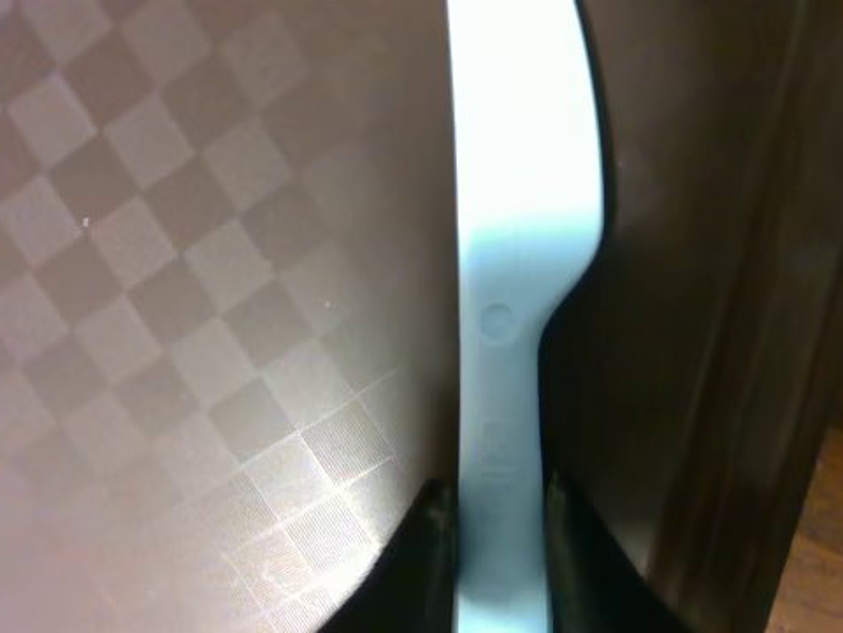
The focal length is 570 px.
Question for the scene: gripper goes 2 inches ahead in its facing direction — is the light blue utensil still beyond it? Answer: no
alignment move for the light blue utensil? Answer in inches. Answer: right 0.1, up 2.4
